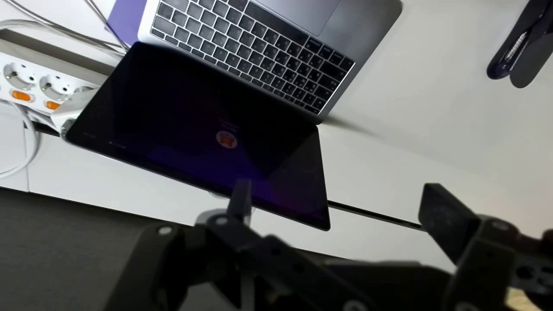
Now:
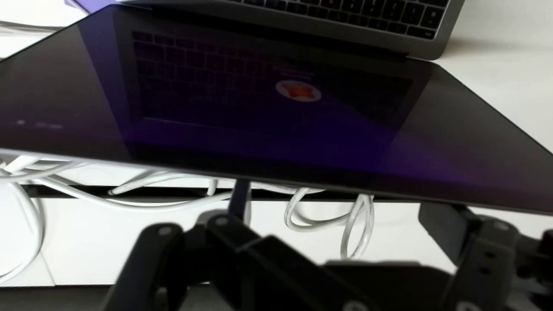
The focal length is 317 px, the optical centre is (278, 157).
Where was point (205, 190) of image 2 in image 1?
hidden
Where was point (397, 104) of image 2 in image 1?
[273, 156]
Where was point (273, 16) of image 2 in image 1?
[232, 77]
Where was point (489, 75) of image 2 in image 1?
[346, 140]
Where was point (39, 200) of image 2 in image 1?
[40, 133]
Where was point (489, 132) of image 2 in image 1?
[307, 180]
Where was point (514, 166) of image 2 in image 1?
[303, 199]
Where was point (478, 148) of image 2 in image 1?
[294, 187]
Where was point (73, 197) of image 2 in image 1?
hidden
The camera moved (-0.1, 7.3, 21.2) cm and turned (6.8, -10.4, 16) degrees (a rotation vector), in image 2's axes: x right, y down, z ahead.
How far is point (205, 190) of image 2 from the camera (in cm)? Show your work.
Same point in image 1: hidden, so can't triangulate
Depth ≈ 38.9 cm
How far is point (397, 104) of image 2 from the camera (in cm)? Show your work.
Same point in image 1: (273, 156)
Lens distortion: small
With the camera's turn undone = (273, 156) rotated by (-6.8, 10.4, -16) degrees = (336, 187)
Shift in y = 187 − 104 = 83 px
Pixels from centre = 187 − 157 = 30 px
Depth = (focal length × move down − pixels from centre × move ahead) ÷ shift = (317 × 7.3 − 30 × 21.2) ÷ 83 = (2314.1 − 636) ÷ 83 = 1678.1 ÷ 83 = 20.2 cm
